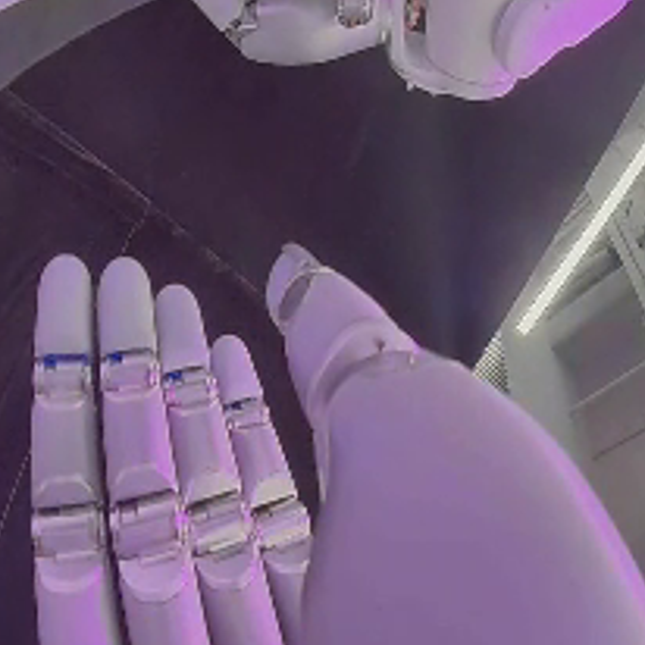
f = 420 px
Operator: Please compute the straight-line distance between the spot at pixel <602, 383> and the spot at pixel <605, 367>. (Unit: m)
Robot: 0.09 m
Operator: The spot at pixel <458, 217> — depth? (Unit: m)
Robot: 1.20 m
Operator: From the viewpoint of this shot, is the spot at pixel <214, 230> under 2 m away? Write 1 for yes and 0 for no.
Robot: 1
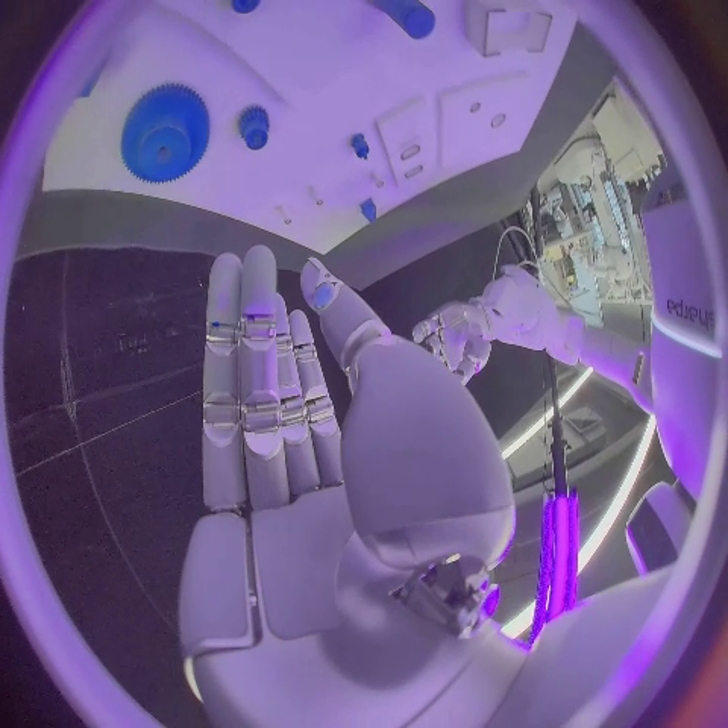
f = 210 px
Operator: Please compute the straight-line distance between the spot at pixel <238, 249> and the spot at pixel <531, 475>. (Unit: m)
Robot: 4.09 m
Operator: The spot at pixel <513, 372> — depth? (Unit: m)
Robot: 1.15 m
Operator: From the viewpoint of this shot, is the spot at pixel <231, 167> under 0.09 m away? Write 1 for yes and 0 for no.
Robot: 0
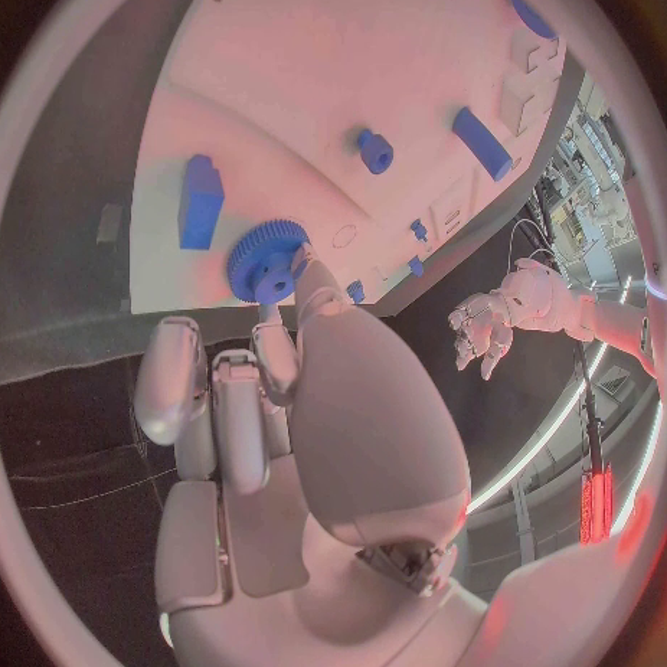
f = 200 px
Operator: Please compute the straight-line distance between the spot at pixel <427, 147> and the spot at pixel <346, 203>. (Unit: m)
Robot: 0.06 m
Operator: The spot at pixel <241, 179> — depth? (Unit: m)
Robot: 0.07 m
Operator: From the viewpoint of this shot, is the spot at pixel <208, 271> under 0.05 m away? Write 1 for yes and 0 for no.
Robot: 0
